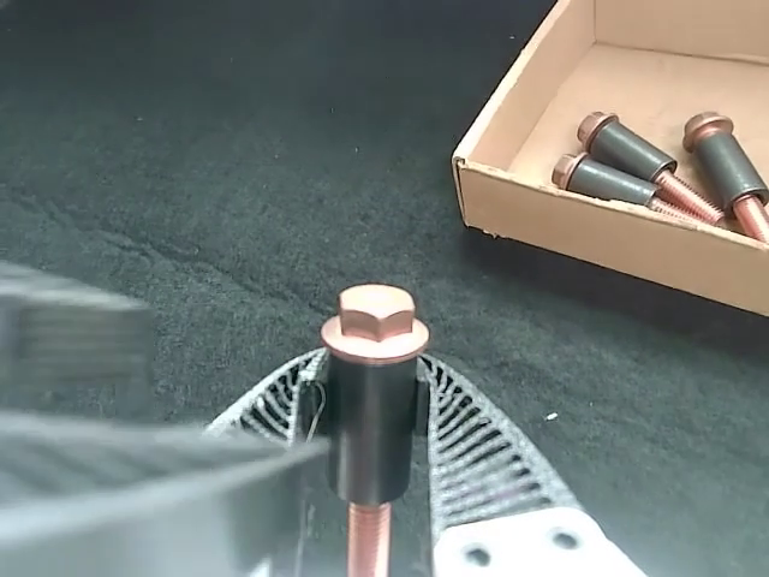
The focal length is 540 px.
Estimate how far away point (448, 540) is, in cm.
7.6
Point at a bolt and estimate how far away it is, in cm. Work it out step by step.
Location: (604, 137)
Edges: (584, 120), (719, 222)
Size in the image = √((719 - 584)² + (222 - 120)²) = 169 px
Actual size ≈ 7.8 cm
Distance from the camera = focal length × actual size / size in the image = 540 × 7.8 / 169 = 24.9 cm
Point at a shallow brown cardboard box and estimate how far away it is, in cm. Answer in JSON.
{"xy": [655, 63], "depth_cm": 30.0}
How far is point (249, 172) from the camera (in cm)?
32.9
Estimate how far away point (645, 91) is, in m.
0.29
